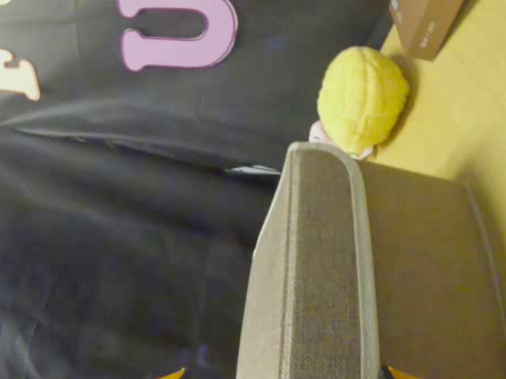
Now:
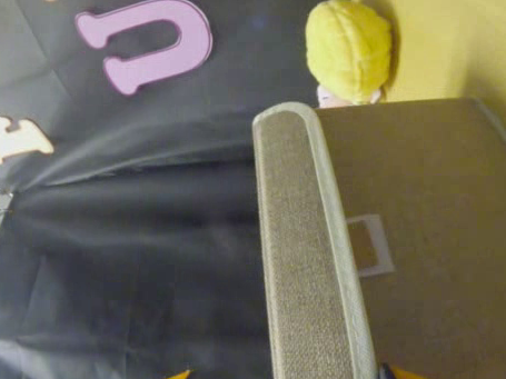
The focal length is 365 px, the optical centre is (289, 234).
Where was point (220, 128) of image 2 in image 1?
[203, 132]
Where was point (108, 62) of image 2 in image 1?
[128, 33]
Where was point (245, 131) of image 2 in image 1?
[225, 144]
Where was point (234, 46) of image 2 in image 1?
[249, 57]
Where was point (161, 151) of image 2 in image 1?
[138, 134]
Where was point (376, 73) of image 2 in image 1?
[377, 131]
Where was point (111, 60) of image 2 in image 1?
[132, 32]
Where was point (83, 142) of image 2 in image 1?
[69, 101]
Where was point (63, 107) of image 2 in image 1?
[67, 61]
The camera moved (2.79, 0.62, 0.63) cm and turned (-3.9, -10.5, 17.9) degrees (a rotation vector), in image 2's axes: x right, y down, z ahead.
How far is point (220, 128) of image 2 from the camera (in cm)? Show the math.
In image 1: (203, 132)
Lens distortion: too large to triangulate
Estimated depth ≈ 104.0 cm
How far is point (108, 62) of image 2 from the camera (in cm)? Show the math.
In image 1: (128, 33)
Lens distortion: too large to triangulate
Estimated depth ≈ 76.1 cm
